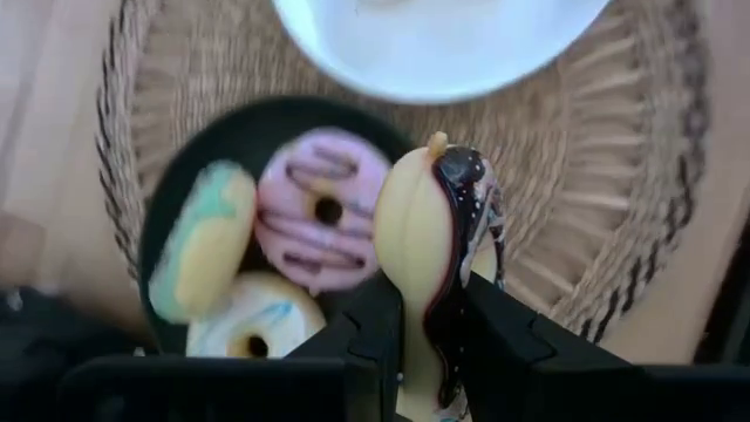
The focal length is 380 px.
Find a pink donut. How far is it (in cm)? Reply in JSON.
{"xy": [326, 171], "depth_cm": 20.3}
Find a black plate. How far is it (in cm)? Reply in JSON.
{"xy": [243, 138], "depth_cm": 22.5}
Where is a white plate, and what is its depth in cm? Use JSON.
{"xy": [417, 52], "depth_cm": 21.8}
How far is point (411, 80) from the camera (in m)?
0.209
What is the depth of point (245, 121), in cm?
22.1
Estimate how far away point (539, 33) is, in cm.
20.3
